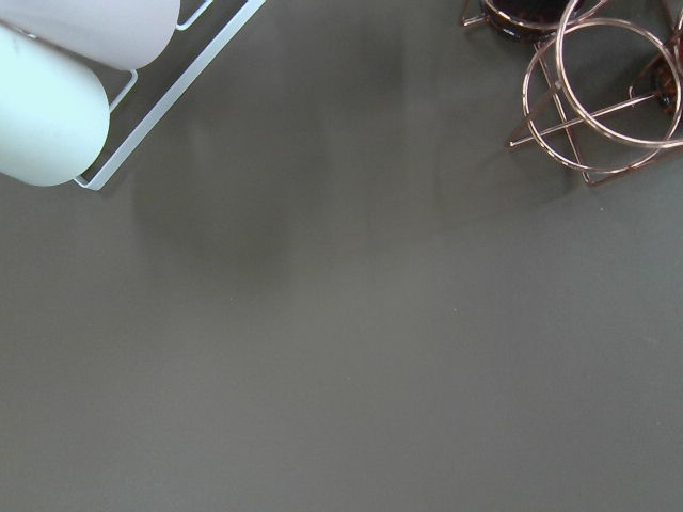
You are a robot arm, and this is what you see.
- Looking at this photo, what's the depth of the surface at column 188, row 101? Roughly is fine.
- 362 mm
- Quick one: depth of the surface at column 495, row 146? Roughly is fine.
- 341 mm
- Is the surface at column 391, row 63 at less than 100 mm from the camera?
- No
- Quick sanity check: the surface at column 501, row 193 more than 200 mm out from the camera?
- Yes
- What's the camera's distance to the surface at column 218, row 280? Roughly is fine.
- 357 mm
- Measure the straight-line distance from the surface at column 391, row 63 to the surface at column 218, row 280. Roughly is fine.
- 197 mm
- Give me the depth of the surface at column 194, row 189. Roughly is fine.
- 360 mm
